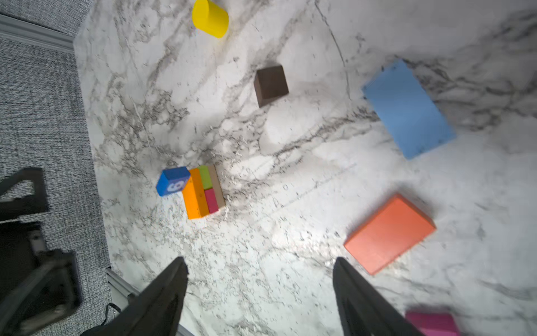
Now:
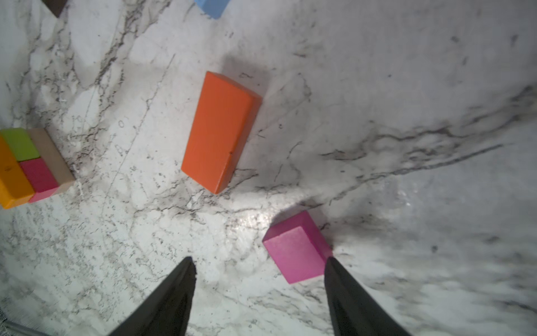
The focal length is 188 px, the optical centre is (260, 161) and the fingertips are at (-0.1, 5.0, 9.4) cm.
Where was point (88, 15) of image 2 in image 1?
[287, 115]
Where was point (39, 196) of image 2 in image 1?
[206, 214]
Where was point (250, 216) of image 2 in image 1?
[388, 295]
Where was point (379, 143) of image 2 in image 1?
out of view
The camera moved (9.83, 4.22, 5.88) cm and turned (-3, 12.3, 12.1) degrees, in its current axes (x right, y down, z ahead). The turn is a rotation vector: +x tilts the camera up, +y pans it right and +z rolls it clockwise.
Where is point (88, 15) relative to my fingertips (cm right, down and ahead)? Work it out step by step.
Match in image 1: (287, 115)
Lens distortion: small
With the camera's turn undone = (287, 115) rotated by (3, -12.3, -12.1) degrees = (235, 104)
Shift in x = 235 - 88 = 147 px
Pixels from centre = 235 - 260 = -25 px
Depth = (focal length × move right - pixels from centre × move ahead) / shift = (188 × 9.83 - (-25) × 5.88) / 147 = (1848.04 - (-147)) / 147 = 1995.04 / 147 = 13.6 cm
Right of the camera ≈ -12.5 cm
Down from the camera ≈ -10.0 cm
From the fingertips = (right, down, depth) - fingertips = (-12.5, -10.0, 13.6) - (-0.1, 5.0, 9.4) = (-12.4, -15.0, 4.2) cm
Between the fingers? no
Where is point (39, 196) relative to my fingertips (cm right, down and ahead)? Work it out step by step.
Match in image 1: (206, 214)
Lens distortion: small
With the camera's turn undone = (206, 214) rotated by (3, -12.3, -12.1) degrees = (173, 223)
Shift in x = 173 - 39 = 134 px
Pixels from centre = 173 - 260 = -87 px
Depth = (focal length × move right - pixels from centre × move ahead) / shift = (188 × 9.83 - (-87) × 5.88) / 134 = (1848.04 - (-511.56)) / 134 = 2359.6 / 134 = 17.6 cm
Right of the camera ≈ -20.9 cm
Down from the camera ≈ 3.1 cm
From the fingertips = (right, down, depth) - fingertips = (-20.9, 3.1, 17.6) - (-0.1, 5.0, 9.4) = (-20.8, -1.9, 8.2) cm
Between the fingers? no
